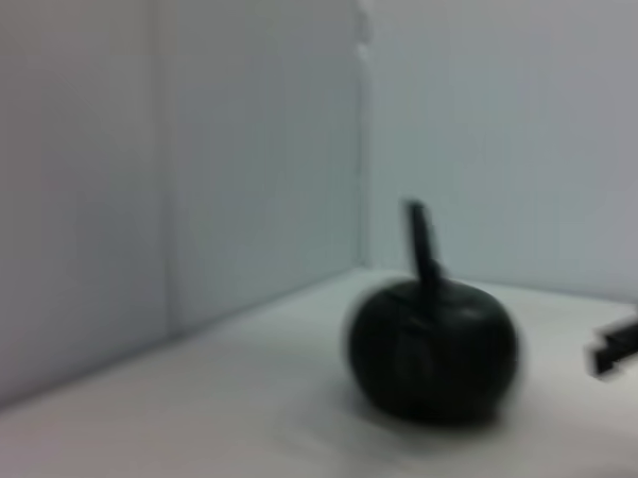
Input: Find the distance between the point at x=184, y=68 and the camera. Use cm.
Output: Roughly 61.1 centimetres.
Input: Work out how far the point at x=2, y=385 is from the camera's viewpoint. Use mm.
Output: Maybe 483 millimetres.
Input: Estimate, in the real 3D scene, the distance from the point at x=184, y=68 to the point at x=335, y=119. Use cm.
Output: Approximately 29.0 centimetres.
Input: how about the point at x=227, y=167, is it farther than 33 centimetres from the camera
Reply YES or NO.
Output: YES
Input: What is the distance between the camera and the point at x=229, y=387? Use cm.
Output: It's about 52.8 centimetres away.
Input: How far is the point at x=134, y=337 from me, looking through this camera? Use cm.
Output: About 58.8 centimetres from the camera.
